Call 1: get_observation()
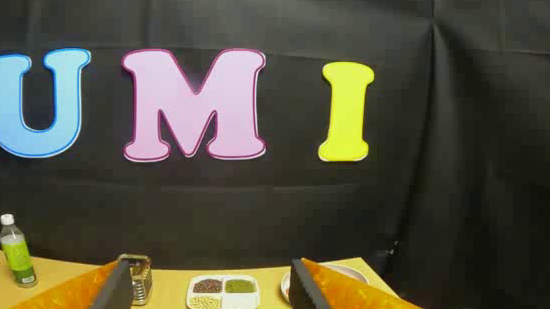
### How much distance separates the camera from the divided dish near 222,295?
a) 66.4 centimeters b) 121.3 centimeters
a

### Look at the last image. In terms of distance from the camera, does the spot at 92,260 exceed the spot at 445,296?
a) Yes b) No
b

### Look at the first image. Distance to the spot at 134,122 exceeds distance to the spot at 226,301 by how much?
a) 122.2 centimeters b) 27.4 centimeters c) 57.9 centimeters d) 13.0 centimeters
d

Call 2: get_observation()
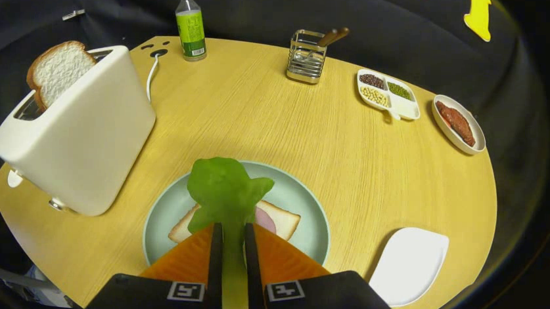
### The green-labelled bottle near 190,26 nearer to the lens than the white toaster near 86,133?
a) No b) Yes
a

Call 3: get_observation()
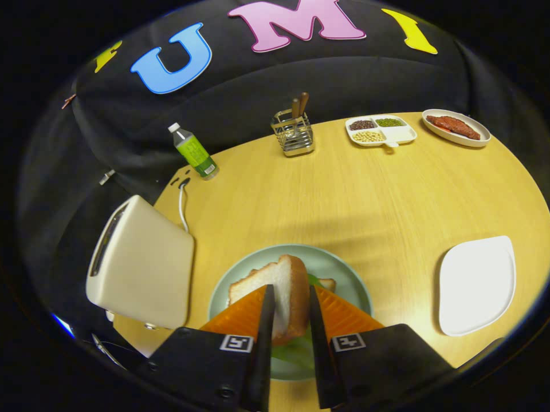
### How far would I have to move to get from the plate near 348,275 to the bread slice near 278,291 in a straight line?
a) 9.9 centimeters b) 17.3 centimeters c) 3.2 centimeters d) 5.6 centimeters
a

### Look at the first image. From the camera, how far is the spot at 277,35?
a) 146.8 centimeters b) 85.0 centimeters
b

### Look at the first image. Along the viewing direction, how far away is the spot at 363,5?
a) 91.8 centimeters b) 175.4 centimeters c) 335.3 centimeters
a

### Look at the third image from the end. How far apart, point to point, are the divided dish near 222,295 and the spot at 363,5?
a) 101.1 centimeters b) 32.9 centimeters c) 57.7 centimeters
a

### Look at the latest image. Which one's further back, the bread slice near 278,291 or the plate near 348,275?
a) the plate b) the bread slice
a

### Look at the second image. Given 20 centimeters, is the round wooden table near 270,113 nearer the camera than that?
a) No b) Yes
a

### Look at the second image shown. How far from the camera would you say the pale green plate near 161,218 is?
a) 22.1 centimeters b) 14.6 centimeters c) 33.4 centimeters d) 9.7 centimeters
a

